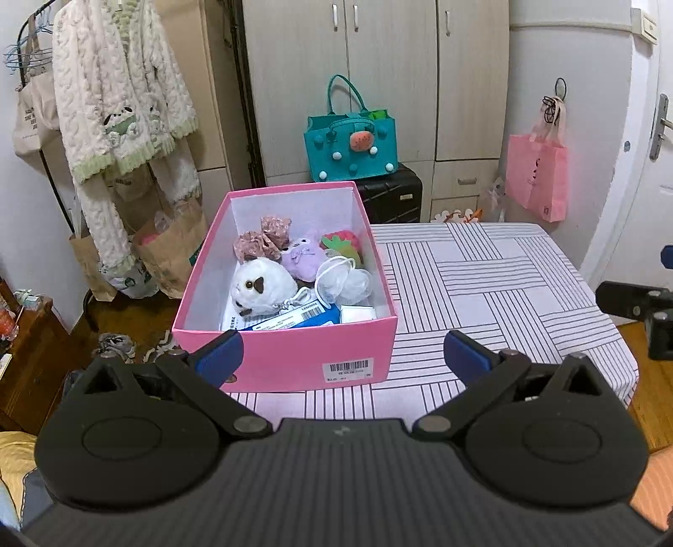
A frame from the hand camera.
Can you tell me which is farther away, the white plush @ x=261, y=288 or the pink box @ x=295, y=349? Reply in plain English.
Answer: Out of the white plush @ x=261, y=288 and the pink box @ x=295, y=349, the one further from the camera is the white plush.
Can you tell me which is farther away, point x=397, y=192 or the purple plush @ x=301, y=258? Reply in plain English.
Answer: Out of point x=397, y=192 and the purple plush @ x=301, y=258, the one further from the camera is point x=397, y=192.
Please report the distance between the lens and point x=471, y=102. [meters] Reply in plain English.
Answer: In camera coordinates, point x=471, y=102 has a depth of 1.093 meters.
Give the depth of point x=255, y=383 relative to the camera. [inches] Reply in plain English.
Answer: From where the picture was taken, point x=255, y=383 is about 11.8 inches away.
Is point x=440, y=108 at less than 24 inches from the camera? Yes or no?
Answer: No
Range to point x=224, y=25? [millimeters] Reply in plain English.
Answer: The z-distance from the camera to point x=224, y=25 is 1009 millimeters.
